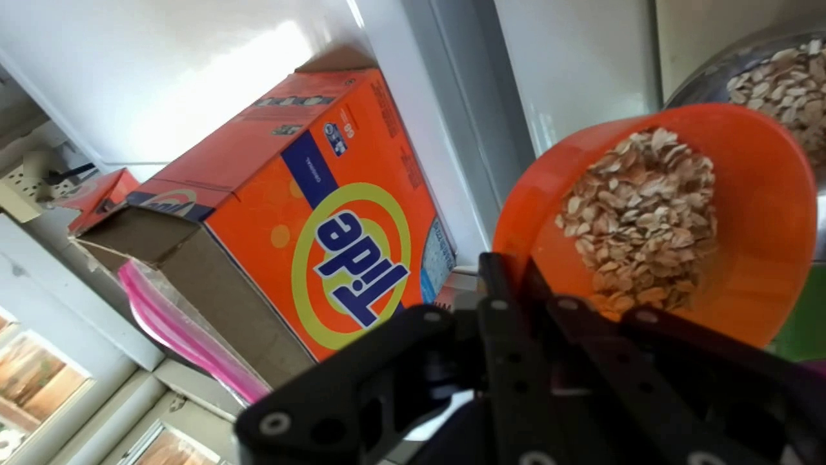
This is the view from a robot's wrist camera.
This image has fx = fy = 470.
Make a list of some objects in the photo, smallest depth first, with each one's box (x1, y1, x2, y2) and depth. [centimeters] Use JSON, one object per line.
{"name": "rolled oats", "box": [554, 128, 716, 315], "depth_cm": 20.5}
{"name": "metal bowl", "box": [665, 15, 826, 262], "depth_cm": 21.6}
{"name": "rolled oats", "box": [727, 39, 826, 167], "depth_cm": 23.0}
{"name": "pink ziplock bag", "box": [118, 260, 270, 403], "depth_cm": 26.6}
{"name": "orange Tide detergent box", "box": [128, 69, 455, 360], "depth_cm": 33.5}

